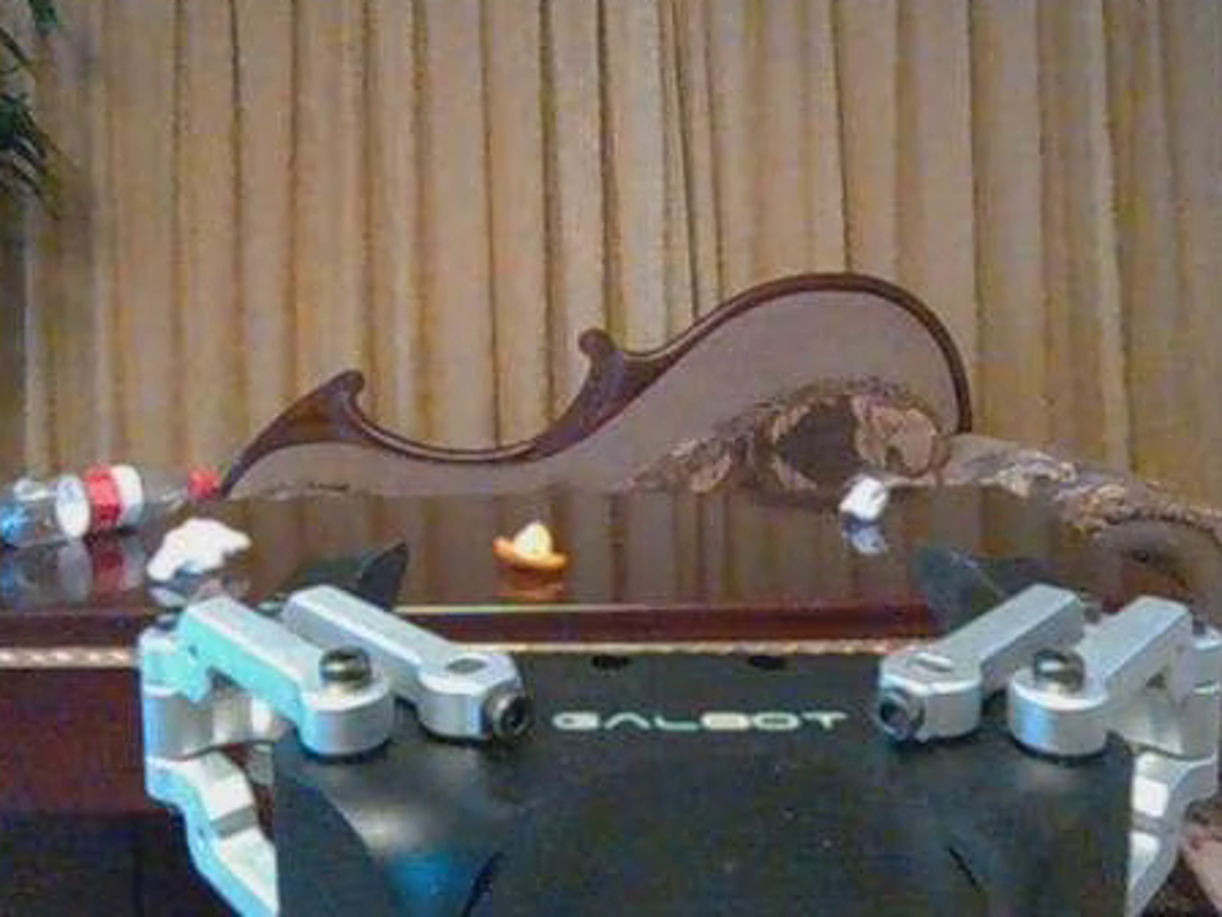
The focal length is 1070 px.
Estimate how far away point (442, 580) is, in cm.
84.2
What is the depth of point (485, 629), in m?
0.765
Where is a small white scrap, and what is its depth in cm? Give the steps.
Position in the image: (202, 540)
Edges: (157, 554), (247, 533)
Apparent span = sqrt((247 - 157)^2 + (554 - 533)^2) = 92 px
Physical span ≈ 7.3 cm
Depth = focal length * physical span / apparent span = 1070 * 7.3 / 92 = 84.9 cm
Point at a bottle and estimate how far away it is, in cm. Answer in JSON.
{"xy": [107, 499], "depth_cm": 103.2}
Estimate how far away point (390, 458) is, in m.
2.383
